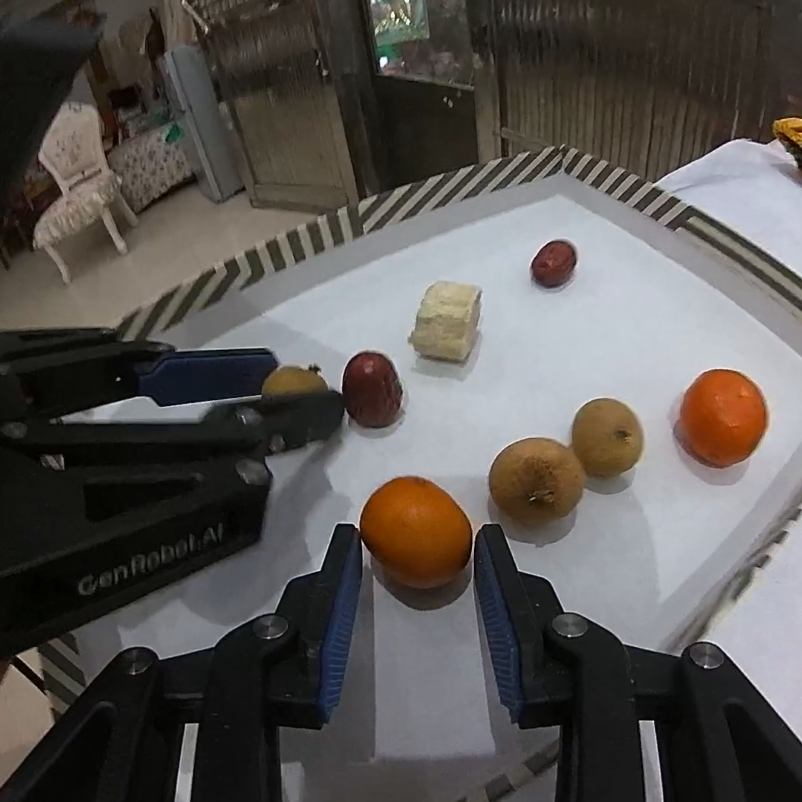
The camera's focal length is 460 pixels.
the orange physical width: 26 mm
more distant: the orange or the pale cut block: The pale cut block
range to the dark red date: 150 mm
spatial distance the pale cut block @ x=445, y=321 to the dark red date @ x=373, y=389: 37 mm
